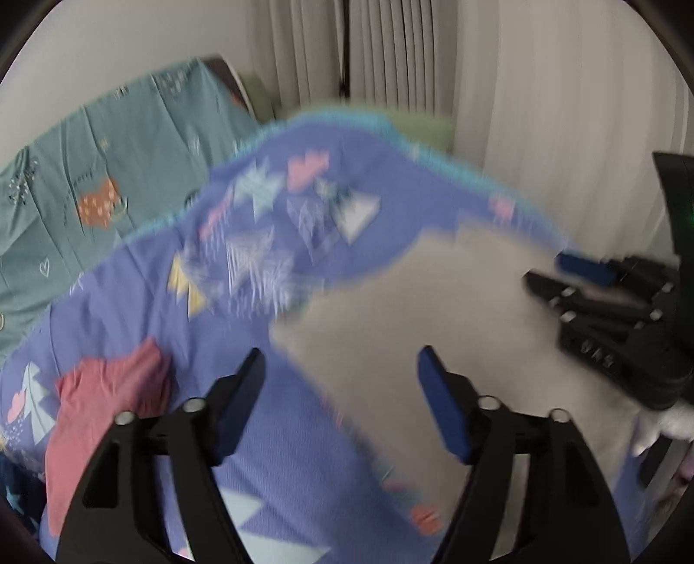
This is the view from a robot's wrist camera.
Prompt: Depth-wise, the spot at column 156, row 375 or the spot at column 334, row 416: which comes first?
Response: The spot at column 334, row 416.

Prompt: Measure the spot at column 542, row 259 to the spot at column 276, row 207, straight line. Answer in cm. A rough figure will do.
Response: 35 cm.

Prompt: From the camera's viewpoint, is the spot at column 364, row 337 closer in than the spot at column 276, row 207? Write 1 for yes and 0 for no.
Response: 1

